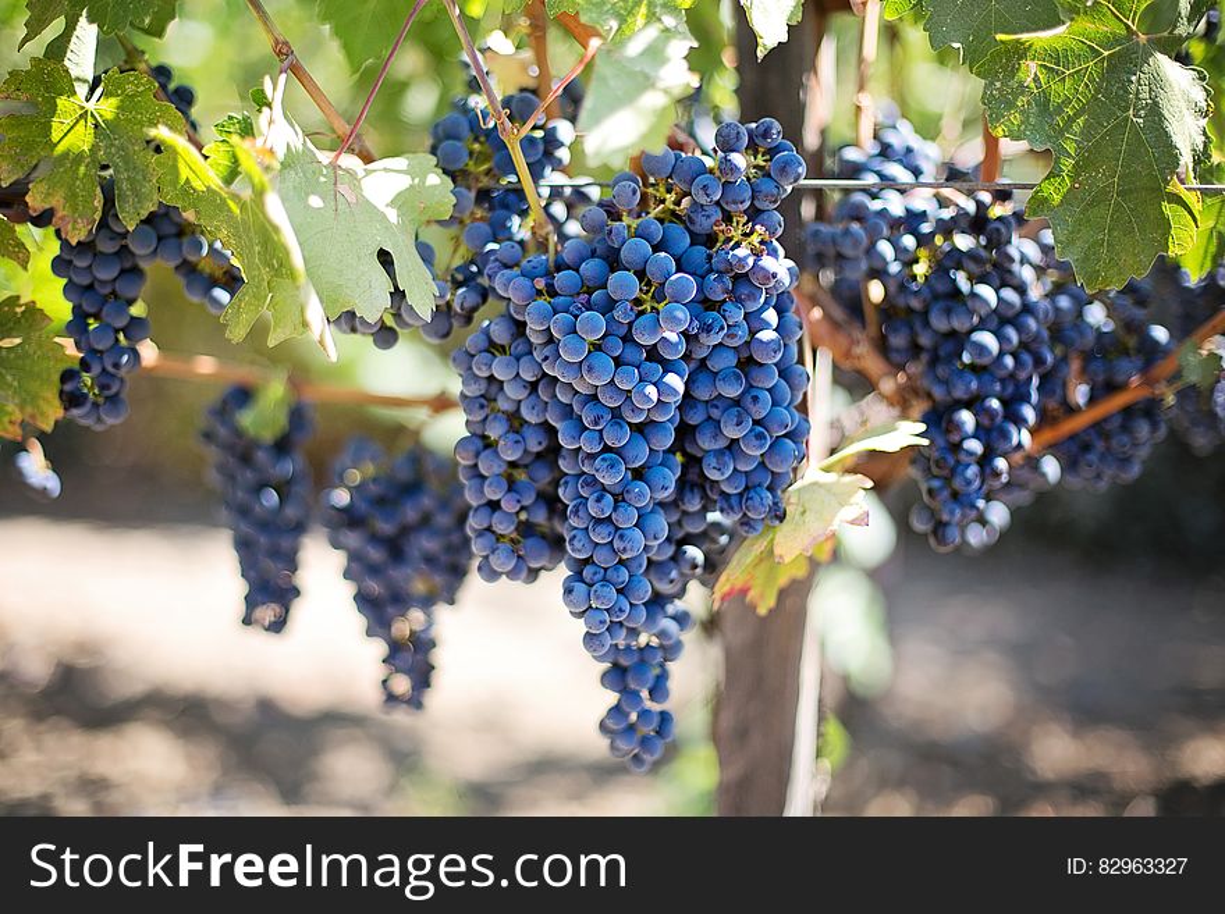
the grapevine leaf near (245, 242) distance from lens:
569 millimetres
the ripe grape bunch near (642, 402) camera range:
564 millimetres
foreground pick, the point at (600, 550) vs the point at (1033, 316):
The point at (600, 550)
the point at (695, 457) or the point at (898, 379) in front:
The point at (695, 457)
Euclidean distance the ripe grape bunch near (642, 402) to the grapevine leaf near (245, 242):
156 millimetres
